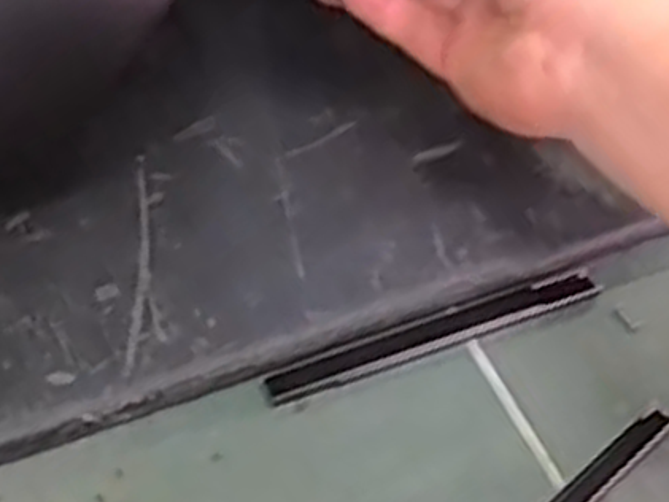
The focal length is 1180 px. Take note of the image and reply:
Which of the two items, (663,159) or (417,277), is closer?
(663,159)

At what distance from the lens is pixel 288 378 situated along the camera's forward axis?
0.45 metres

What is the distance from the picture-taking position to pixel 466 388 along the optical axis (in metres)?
0.45

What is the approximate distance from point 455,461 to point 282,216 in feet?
0.39

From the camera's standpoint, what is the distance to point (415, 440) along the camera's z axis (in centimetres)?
43.8

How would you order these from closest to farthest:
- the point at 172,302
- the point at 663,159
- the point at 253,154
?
the point at 663,159
the point at 172,302
the point at 253,154

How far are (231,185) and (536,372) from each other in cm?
14.2

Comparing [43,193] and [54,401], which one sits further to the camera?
[43,193]

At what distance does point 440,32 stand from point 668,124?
0.384 feet

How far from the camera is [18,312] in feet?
1.45

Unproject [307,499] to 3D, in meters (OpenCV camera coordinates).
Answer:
(-0.010, 0.089, 0.422)

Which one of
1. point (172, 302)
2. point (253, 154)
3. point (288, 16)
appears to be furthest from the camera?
point (288, 16)

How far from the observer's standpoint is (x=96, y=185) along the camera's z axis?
0.48 meters

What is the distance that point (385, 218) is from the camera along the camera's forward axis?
1.560ft

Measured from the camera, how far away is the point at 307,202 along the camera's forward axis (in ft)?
1.58

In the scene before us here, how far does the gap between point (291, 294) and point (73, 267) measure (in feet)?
0.28

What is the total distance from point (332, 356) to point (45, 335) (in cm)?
10.9

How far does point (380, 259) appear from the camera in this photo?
1.519ft

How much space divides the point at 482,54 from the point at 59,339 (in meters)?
0.19

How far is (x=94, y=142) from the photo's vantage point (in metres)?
0.49

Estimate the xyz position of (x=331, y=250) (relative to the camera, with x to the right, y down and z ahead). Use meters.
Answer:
(-0.002, 0.000, 0.465)

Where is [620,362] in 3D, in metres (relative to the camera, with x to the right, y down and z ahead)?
(0.108, 0.043, 0.464)

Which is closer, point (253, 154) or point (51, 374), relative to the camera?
point (51, 374)
